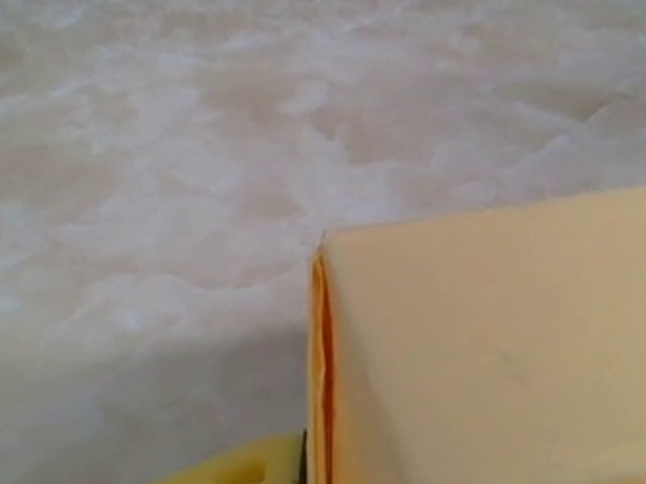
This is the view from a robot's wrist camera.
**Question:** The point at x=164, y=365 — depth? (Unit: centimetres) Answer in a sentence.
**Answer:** In this image, the depth of the point at x=164, y=365 is roughly 19.9 cm.

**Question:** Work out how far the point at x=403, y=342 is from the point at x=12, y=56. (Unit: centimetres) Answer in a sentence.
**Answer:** As the crow flies, the point at x=403, y=342 to the point at x=12, y=56 is 30.5 cm.

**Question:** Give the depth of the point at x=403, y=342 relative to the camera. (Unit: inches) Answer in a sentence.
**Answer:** The point at x=403, y=342 appears at a camera distance of 2.8 in.

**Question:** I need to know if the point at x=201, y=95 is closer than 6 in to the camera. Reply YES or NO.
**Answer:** NO

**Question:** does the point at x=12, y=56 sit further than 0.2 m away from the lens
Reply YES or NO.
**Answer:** YES

